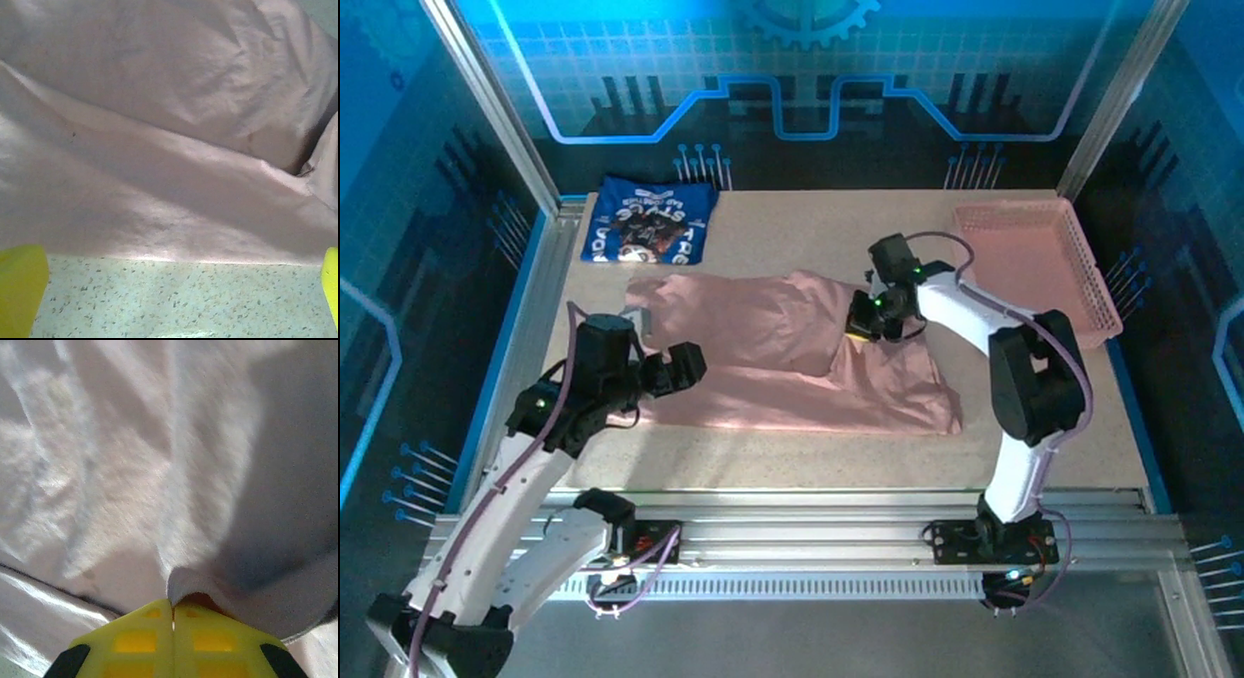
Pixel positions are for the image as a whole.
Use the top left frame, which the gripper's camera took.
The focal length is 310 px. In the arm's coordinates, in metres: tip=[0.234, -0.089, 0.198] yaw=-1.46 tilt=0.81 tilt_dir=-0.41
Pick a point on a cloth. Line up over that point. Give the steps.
Cloth: pixel (125, 143)
Spot straight below the gripper: (81, 230)
Error right in the picture: about 0.034 m
Error up in the picture: about 0.080 m
Picture right, in the arm's axes = (cos(yaw), sin(yaw)) = (cos(-1.46), sin(-1.46)) = (0.111, -0.994)
Picture up, in the arm's axes = (-sin(yaw), cos(yaw)) = (0.994, 0.111)
Move = error right * picture right + error up * picture up = 0.034 * (0.111, -0.994) + 0.080 * (0.994, 0.111) = (0.083, -0.025) m
Target = tip + move = (0.234, -0.089) + (0.083, -0.025) = (0.317, -0.114) m
Length of the move = sqrt(0.083^2 + (-0.025)^2) = 0.087 m
Lined up before the move (within 0.02 m)? 0.087 >= 0.02, so no
